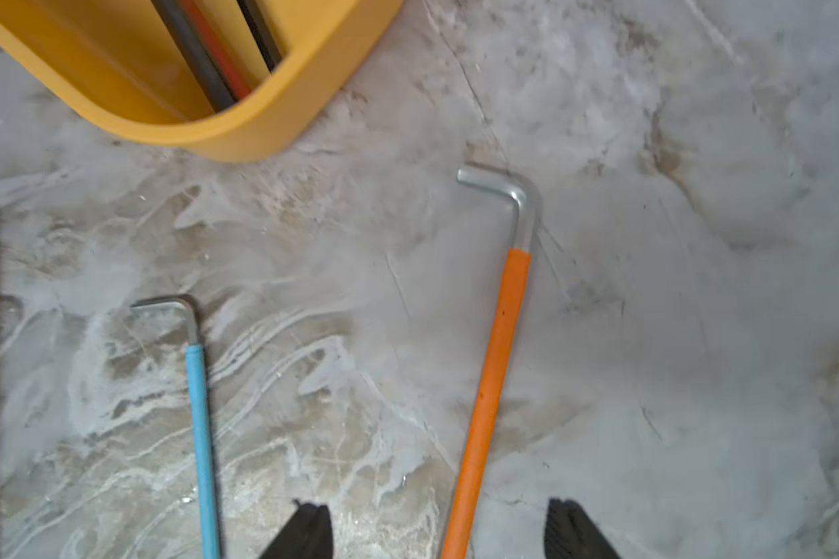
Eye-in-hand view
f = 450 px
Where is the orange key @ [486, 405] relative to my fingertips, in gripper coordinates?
It's 1.9 cm to the right, 5.5 cm down and 9.4 cm forward in the gripper's frame.
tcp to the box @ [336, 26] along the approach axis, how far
11.1 cm along the approach axis.
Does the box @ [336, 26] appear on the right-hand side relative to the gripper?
No
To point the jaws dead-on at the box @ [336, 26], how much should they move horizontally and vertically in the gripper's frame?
The sideways and vertical offset from the gripper's axis to the box @ [336, 26] is 3.7 cm to the left and 8.7 cm up.
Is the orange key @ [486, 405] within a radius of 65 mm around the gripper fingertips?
No
